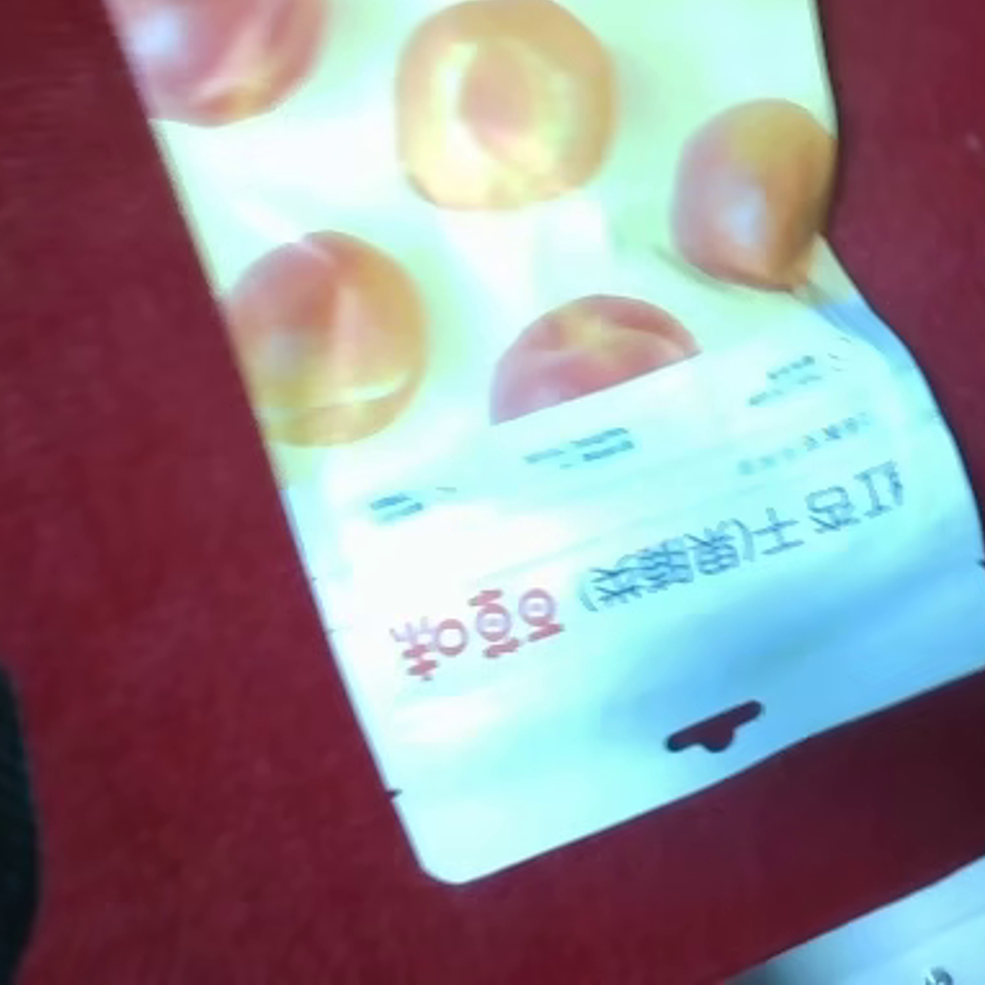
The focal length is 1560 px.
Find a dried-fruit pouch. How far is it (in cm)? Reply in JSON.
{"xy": [627, 488], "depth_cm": 31.6}
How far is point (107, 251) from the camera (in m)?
0.315
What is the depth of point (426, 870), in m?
0.329
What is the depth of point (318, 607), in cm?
32.4
